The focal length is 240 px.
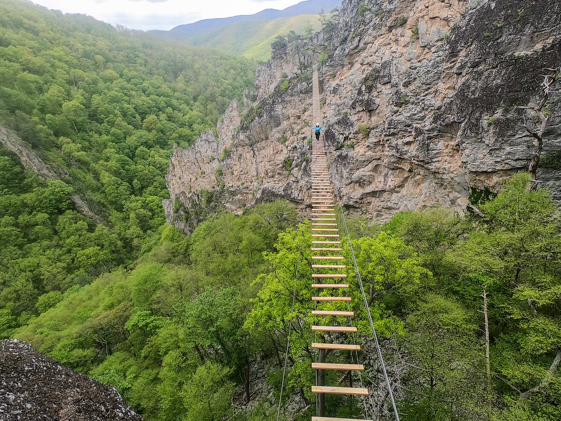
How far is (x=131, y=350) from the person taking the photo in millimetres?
18891

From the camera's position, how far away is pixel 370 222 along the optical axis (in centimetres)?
1903

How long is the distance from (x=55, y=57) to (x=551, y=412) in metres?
112

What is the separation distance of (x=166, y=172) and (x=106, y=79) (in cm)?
4553

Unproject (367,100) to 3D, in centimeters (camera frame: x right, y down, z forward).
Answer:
(708, -900, 1947)

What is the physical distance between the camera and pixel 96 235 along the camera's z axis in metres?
45.7

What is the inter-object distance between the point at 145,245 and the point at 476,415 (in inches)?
1982

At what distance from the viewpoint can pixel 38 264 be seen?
3825 centimetres

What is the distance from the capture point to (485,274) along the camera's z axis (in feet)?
27.6

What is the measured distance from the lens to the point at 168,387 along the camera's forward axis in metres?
13.0

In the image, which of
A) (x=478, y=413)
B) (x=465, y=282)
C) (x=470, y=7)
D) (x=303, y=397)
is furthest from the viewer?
(x=470, y=7)

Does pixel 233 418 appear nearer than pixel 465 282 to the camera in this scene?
No

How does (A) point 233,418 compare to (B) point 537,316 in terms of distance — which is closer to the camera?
(B) point 537,316

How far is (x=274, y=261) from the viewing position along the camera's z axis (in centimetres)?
1030

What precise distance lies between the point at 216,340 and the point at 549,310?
1420 cm

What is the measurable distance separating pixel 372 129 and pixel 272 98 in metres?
17.9

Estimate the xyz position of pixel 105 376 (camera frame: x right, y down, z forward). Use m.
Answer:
(-10.69, 10.16, 14.59)

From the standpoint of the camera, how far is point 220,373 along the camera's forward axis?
1277 cm

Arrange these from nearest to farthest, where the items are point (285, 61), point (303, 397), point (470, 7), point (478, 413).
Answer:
point (478, 413) < point (303, 397) < point (470, 7) < point (285, 61)

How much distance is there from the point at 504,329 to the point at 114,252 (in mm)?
56020

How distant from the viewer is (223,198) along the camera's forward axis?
35906mm

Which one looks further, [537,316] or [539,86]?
[539,86]

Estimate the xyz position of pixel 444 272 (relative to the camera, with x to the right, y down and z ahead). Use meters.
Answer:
(7.33, 2.79, 10.70)
